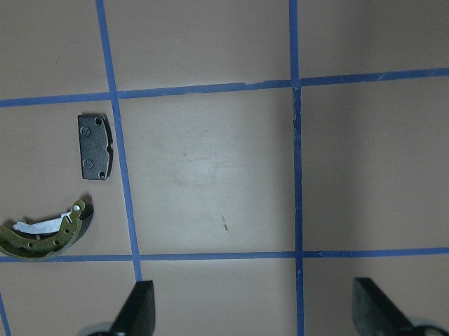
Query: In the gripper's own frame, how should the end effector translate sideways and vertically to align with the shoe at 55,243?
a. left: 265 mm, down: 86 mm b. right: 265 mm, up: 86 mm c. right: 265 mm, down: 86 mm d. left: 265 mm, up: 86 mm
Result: a.
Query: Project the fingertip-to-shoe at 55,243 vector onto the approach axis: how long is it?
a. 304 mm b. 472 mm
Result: a.
